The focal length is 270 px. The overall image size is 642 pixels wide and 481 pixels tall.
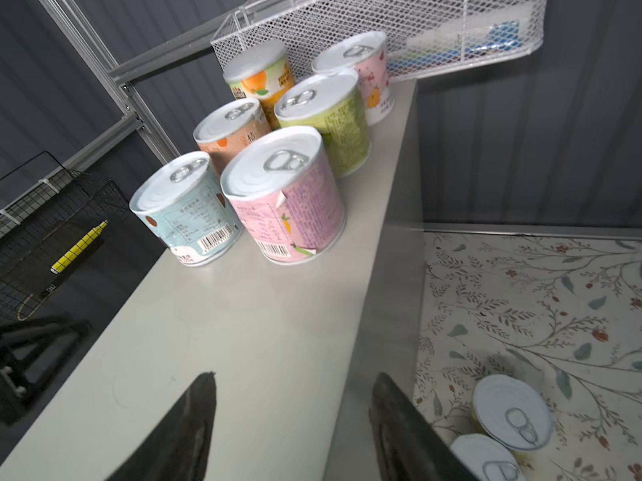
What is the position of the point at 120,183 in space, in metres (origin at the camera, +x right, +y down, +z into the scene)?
(-0.534, -0.141, 0.660)

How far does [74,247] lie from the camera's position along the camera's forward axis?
0.461 m

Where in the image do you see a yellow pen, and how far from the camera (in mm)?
[79, 245], 468 mm

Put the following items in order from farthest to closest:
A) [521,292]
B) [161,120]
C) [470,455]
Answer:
1. [161,120]
2. [521,292]
3. [470,455]

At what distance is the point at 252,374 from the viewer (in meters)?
0.153

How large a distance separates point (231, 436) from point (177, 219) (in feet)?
0.461

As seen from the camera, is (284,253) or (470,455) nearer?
(284,253)

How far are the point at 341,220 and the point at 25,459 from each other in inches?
10.17

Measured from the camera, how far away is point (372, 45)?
0.257m

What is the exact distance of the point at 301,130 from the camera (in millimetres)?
190

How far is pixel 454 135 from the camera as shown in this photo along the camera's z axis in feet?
1.643

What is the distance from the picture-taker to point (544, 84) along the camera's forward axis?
412mm

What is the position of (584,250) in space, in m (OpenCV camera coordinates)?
(0.442, 0.015, 0.508)

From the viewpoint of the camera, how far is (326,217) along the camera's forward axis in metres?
0.184

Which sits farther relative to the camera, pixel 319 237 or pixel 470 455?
pixel 470 455

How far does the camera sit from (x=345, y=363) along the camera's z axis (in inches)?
5.62

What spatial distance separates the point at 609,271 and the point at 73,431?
69.2 cm

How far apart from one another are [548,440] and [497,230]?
35.3 centimetres
